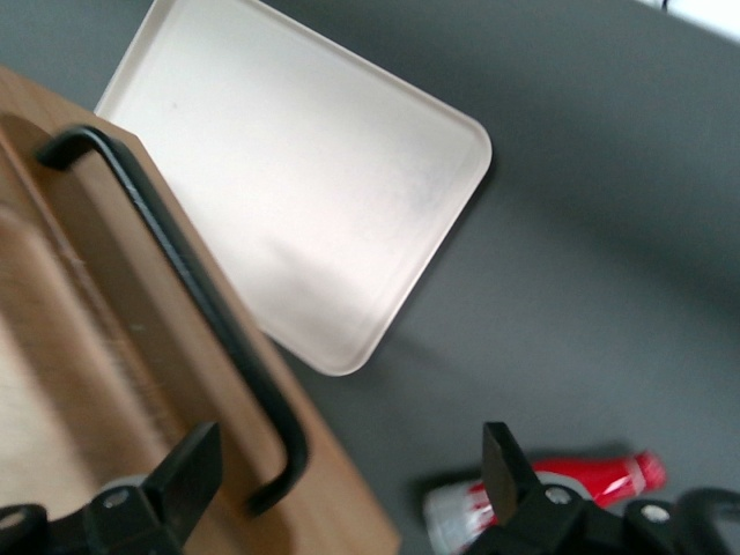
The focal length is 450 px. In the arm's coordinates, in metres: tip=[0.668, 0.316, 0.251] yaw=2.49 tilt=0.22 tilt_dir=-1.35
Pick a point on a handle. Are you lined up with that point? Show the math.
Handle: at (294, 444)
Going straight down, the gripper lands at: (416, 337)
Gap right in the picture ≈ -0.018 m
Gap up in the picture ≈ -0.004 m
Picture right, in the arm's axes = (cos(yaw), sin(yaw)) = (cos(2.49), sin(2.49)) = (-0.795, 0.606)
Picture up, in the arm's axes = (-sin(yaw), cos(yaw)) = (-0.606, -0.795)
Move = gap right × picture right + gap up × picture up = -0.018 × (-0.795, 0.606) + (-0.004) × (-0.606, -0.795) = (0.017, -0.008) m
New position = tip + move = (0.668, 0.316) + (0.017, -0.008) = (0.685, 0.308) m
Distance to move = √(0.017² + (-0.008)²) = 0.019 m
Lined up (within 0.02 m)? 0.019 < 0.02, so yes
